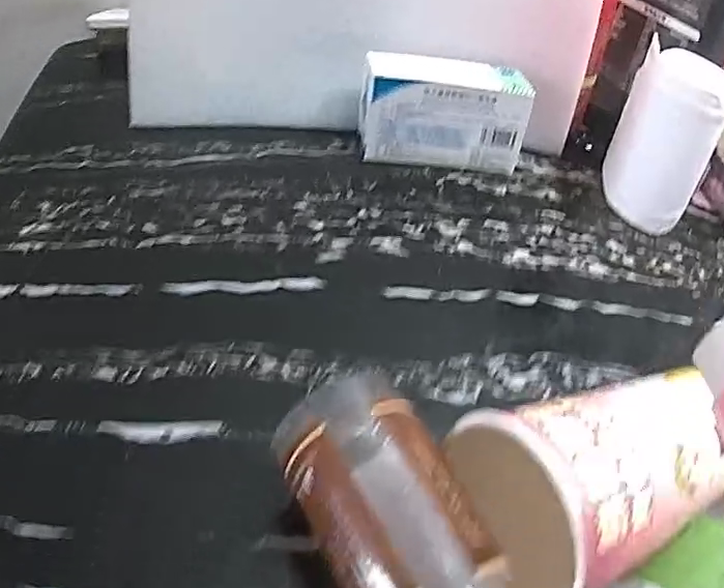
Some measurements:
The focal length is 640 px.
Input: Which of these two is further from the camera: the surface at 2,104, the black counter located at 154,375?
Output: surface at 2,104
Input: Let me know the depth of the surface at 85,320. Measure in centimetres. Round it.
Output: 33
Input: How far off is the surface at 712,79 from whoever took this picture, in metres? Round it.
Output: 0.39
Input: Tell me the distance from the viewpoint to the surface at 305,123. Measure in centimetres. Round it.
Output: 49
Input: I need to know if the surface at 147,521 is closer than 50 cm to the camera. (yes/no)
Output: yes
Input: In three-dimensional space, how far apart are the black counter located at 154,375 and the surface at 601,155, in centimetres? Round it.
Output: 43
